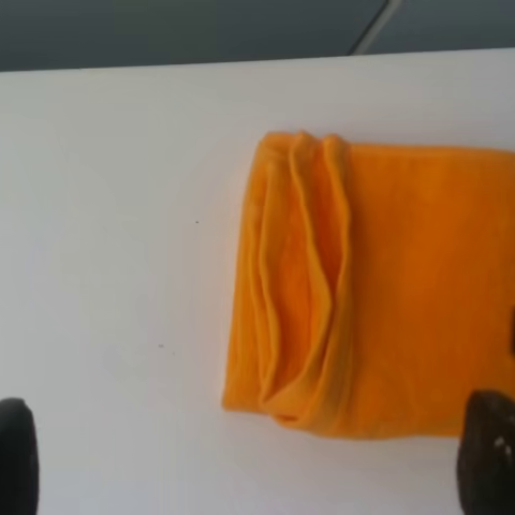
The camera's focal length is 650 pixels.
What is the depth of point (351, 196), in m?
0.390
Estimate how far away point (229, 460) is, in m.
0.393
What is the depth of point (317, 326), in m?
0.344
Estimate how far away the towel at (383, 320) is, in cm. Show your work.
Real size ≈ 17.7 cm
Edge pixels: (372, 437), (400, 147)
Size in the image = √((400 - 372)² + (437 - 147)²) = 291 px
Depth = focal length × real size / size in the image = 650 × 17.7 / 291 = 39.5 cm
